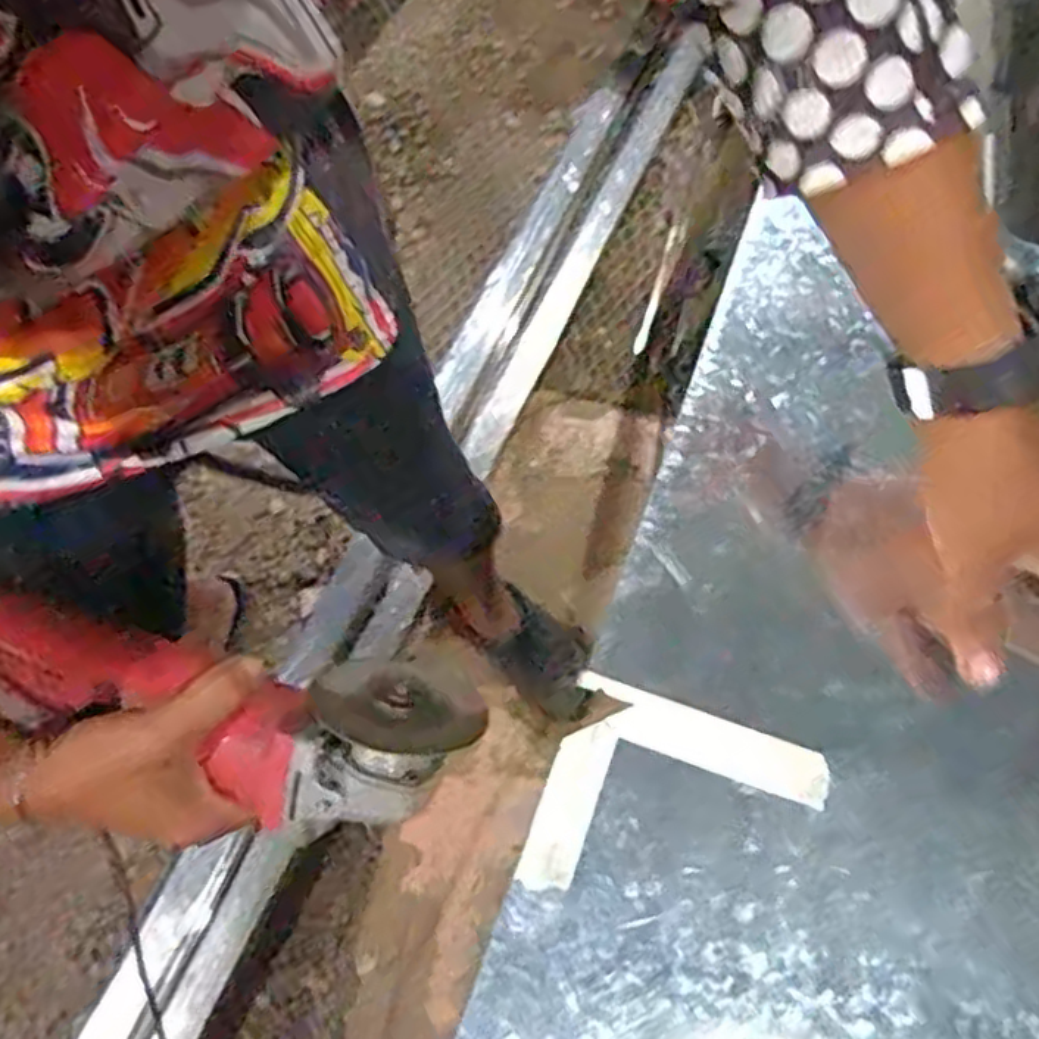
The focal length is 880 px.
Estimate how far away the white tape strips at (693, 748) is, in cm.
41.0
